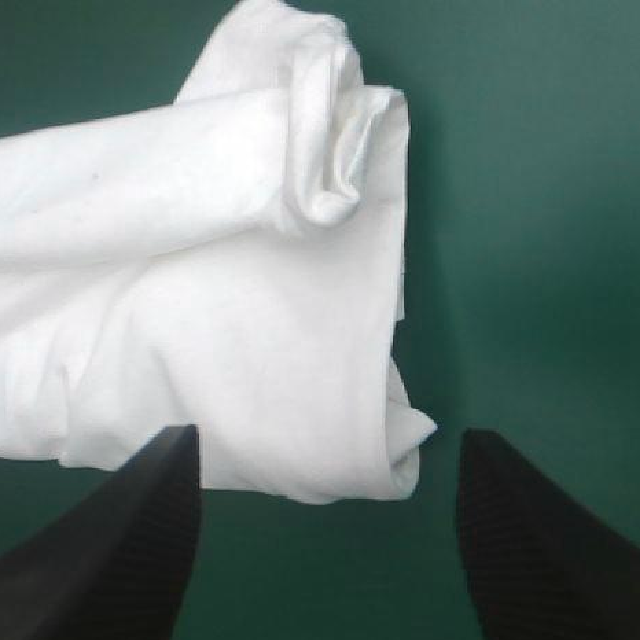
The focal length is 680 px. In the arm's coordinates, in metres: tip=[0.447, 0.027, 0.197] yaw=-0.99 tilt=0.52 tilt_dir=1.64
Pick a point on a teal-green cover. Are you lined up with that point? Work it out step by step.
Teal-green cover: at (598, 206)
Going straight down, the gripper lands at: (479, 362)
Error right in the picture ≈ 0.033 m
Error up in the picture ≈ 0.052 m
Picture right, in the arm's axes = (cos(yaw), sin(yaw)) = (cos(-0.99), sin(-0.99)) = (0.549, -0.836)
Picture up, in the arm's axes = (-sin(yaw), cos(yaw)) = (0.836, 0.549)
Move = error right · picture right + error up · picture up = 0.033 · (0.549, -0.836) + 0.052 · (0.836, 0.549) = (0.062, 0.001) m
Target = tip + move = (0.447, 0.027) + (0.062, 0.001) = (0.509, 0.028) m
Length of the move = √(0.062² + 0.001²) = 0.062 m
Lined up (within 0.02 m)? 0.062 ≥ 0.02, so no
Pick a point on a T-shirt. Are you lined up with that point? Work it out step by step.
T-shirt: at (160, 263)
Going straight down, the gripper lands at: (479, 362)
Error right in the picture ≈ -0.106 m
Error up in the picture ≈ 0.029 m
Picture right, in the arm's axes = (cos(yaw), sin(yaw)) = (cos(-0.99), sin(-0.99)) = (0.549, -0.836)
Picture up, in the arm's axes = (-sin(yaw), cos(yaw)) = (0.836, 0.549)
Move = error right · picture right + error up · picture up = -0.106 · (0.549, -0.836) + 0.029 · (0.836, 0.549) = (-0.034, 0.105) m
Target = tip + move = (0.447, 0.027) + (-0.034, 0.105) = (0.413, 0.132) m
Length of the move = √((-0.034)² + 0.105²) = 0.110 m
Lined up (within 0.02 m)? 0.110 ≥ 0.02, so no
